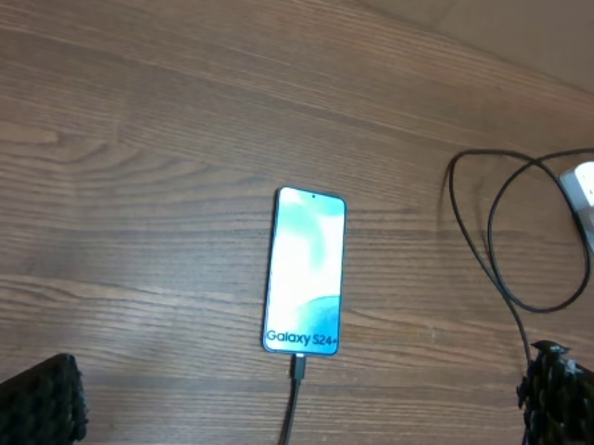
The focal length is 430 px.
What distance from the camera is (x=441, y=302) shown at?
0.483m

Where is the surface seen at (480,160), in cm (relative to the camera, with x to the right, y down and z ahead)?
(23.6, -8.1, 55.9)

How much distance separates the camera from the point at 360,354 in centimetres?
43.0

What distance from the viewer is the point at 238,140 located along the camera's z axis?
432 mm

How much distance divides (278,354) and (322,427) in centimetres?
7.9

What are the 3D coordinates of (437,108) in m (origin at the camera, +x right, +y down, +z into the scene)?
(0.178, -0.145, 0.550)

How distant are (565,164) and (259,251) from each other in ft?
1.594

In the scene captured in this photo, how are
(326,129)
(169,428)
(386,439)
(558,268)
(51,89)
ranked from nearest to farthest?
(169,428), (51,89), (386,439), (326,129), (558,268)

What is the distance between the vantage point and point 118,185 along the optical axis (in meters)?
0.377

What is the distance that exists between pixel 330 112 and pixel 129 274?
0.895ft

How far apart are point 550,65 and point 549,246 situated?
27.3cm

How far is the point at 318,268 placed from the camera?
1.390 feet

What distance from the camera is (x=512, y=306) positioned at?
519 millimetres

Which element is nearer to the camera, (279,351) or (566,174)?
(279,351)

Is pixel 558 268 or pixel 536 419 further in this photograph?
pixel 558 268

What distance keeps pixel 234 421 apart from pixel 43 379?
0.326 meters

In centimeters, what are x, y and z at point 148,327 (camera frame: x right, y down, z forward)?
(-12.5, 8.8, 35.9)

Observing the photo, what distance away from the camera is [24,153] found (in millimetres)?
353

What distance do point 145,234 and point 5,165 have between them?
123 mm

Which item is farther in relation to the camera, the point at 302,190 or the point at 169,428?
the point at 302,190

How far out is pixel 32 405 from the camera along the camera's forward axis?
0.235 feet

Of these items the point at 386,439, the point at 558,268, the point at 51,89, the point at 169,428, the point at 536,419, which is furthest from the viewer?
the point at 558,268

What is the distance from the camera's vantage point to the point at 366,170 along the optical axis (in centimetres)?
48.4
